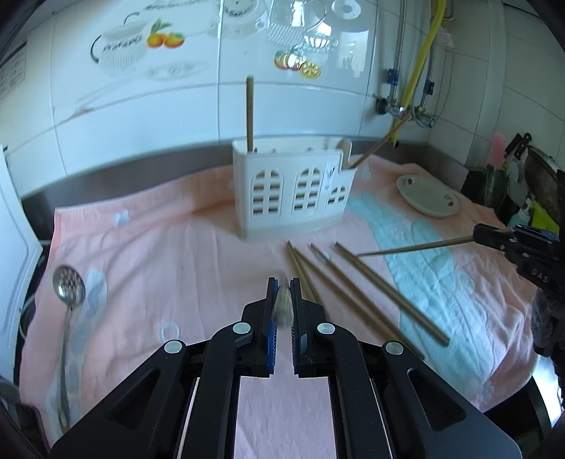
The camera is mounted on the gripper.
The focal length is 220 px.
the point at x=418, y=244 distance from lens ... 368 mm
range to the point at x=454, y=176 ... 512 mm
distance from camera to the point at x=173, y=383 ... 44 mm
